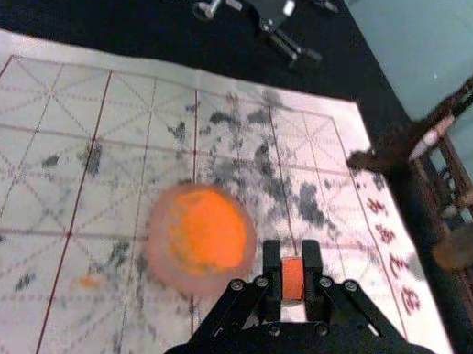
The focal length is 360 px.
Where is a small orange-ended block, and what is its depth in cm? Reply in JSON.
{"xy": [292, 276], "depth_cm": 15.4}
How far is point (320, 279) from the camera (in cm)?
14.8
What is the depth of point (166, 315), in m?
0.272
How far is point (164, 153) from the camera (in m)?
0.369
